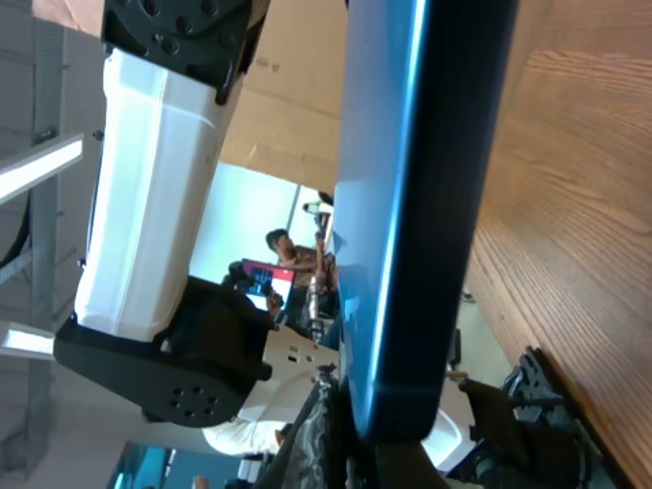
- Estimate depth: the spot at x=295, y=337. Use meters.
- 0.368 meters.
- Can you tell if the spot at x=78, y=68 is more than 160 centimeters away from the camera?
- Yep.
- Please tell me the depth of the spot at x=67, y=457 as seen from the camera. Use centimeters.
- 411.6 centimeters.
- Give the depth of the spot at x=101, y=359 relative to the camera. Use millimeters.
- 292 millimeters.
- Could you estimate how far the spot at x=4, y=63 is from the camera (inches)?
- 118.7 inches.
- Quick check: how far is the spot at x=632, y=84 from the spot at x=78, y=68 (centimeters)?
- 373.1 centimeters.
